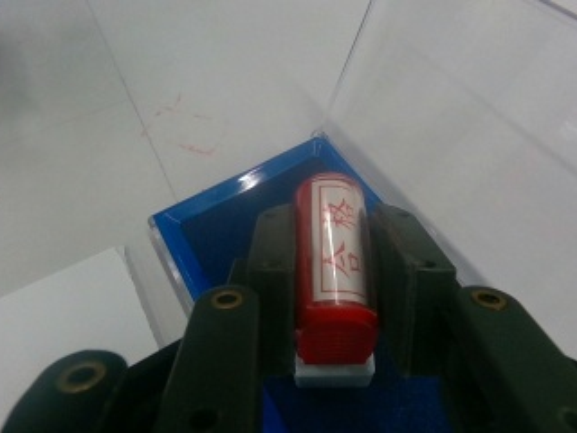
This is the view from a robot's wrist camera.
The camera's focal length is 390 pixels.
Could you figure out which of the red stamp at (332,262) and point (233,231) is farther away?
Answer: Point (233,231).
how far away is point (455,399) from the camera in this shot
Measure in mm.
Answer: About 68 millimetres.
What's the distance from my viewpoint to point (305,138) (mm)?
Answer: About 203 millimetres from the camera.
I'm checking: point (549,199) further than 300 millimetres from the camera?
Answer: No
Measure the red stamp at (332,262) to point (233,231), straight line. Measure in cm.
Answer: Close to 7.5 centimetres.
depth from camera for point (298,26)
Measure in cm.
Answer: 25.8 centimetres, roughly.
